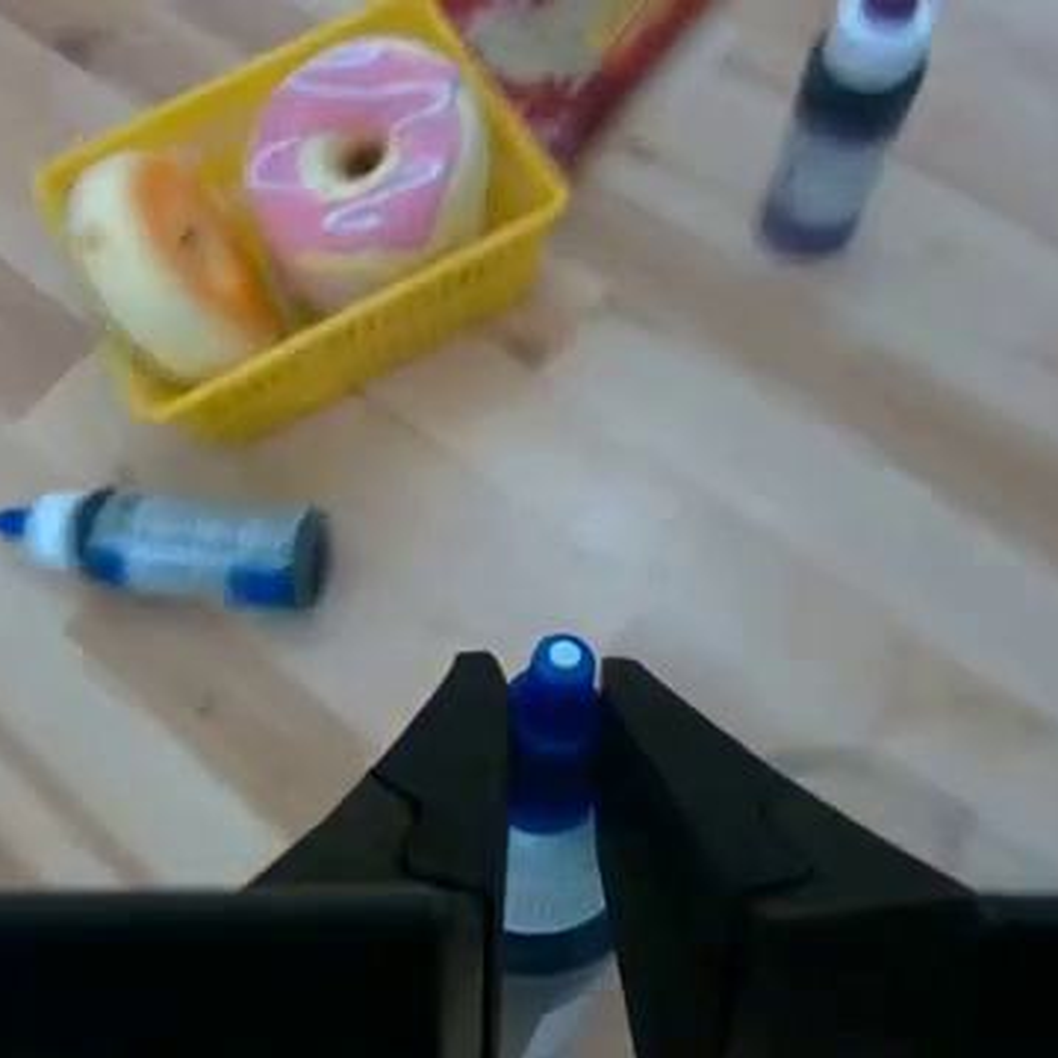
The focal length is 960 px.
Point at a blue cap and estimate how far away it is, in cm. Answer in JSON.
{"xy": [555, 691], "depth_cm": 9.6}
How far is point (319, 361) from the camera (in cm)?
31.6
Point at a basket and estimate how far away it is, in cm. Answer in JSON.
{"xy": [346, 349], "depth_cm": 31.8}
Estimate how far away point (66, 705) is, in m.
0.326
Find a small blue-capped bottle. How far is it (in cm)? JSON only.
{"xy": [555, 794], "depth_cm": 9.9}
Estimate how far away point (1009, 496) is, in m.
0.319
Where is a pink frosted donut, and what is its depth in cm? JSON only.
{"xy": [363, 160], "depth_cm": 31.6}
